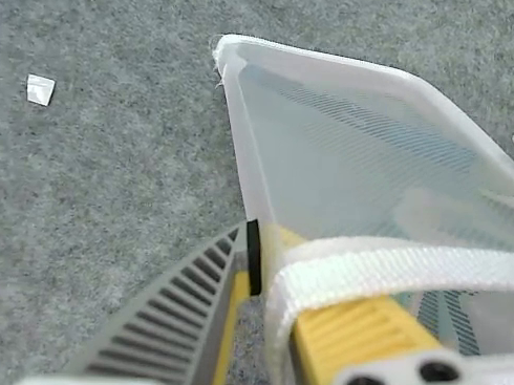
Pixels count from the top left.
**Estimate depth: the paper scrap. Tell me briefly.**
Around 25 centimeters.

